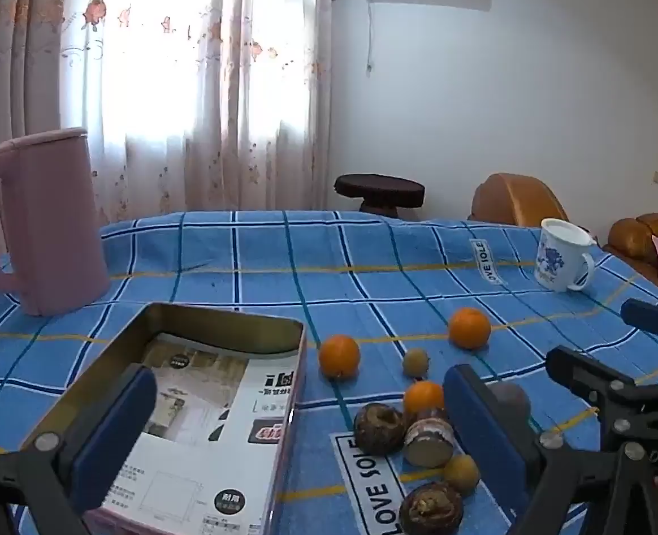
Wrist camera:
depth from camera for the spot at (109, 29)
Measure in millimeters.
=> 742
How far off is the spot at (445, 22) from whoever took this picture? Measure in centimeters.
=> 202.6
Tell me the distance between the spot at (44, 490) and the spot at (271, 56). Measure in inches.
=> 81.0
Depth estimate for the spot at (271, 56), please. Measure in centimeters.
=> 166.8
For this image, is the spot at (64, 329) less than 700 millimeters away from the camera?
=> Yes
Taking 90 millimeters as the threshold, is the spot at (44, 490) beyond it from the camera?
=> No
